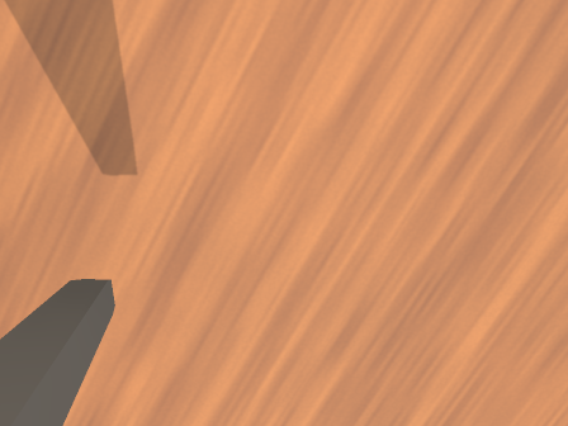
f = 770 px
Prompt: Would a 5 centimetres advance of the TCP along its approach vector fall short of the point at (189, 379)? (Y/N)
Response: N

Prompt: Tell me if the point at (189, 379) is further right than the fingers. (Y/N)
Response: N

